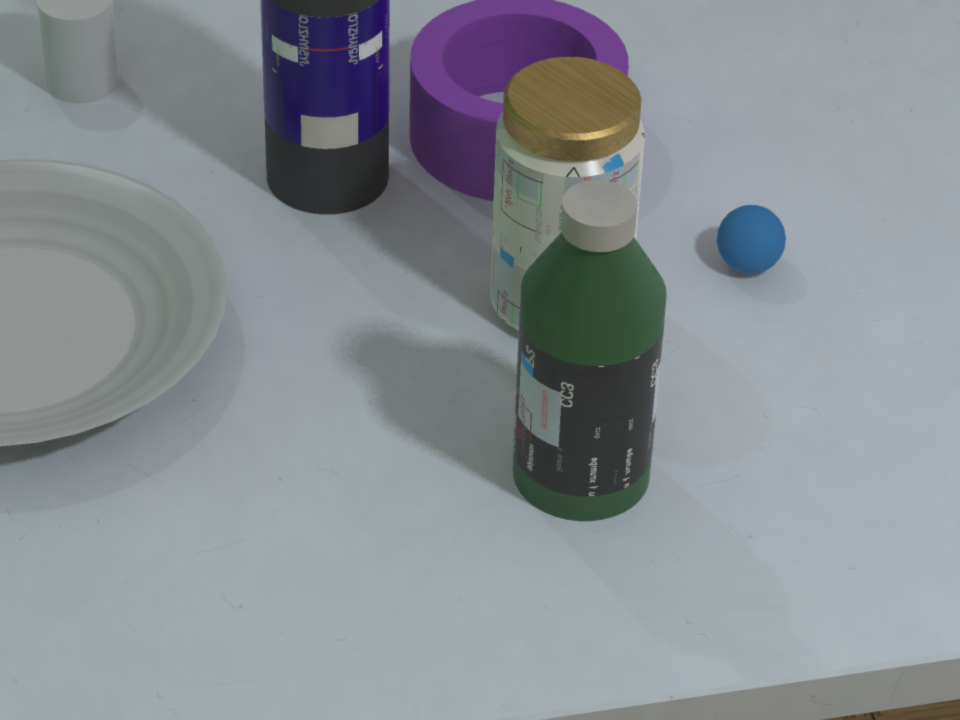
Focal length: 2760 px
(1) distance camera the bottle at (588, 361)
In centimetres, please. No need to be exact. Leave out the unit.
Solution: 112
(2) distance camera the ball at (751, 239)
In centimetres, please. No need to be exact. Leave out the unit.
Solution: 128
(3) distance camera the spot at (169, 239)
In centimetres, please. No need to be exact. Leave out the unit.
Solution: 129
(4) distance camera the spot at (26, 266)
In centimetres, please. No need to be exact. Leave out the unit.
Solution: 129
(5) distance camera the spot at (152, 531)
In centimetres, please. No need to be exact. Leave out the unit.
Solution: 117
(6) distance camera the spot at (445, 49)
In centimetres, please. No need to be exact. Leave out the unit.
Solution: 136
